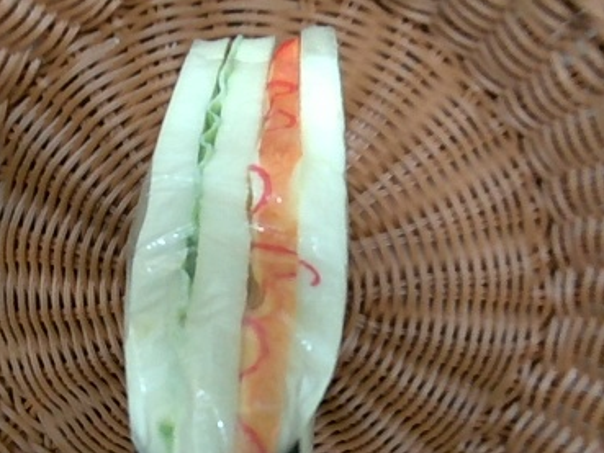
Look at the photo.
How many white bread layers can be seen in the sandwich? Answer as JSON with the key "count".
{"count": 3}
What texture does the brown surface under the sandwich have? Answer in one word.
Woven
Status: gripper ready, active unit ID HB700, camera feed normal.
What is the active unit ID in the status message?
The active unit ID is HB700.
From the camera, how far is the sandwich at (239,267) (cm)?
14.6
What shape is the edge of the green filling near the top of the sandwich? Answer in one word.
Wavy
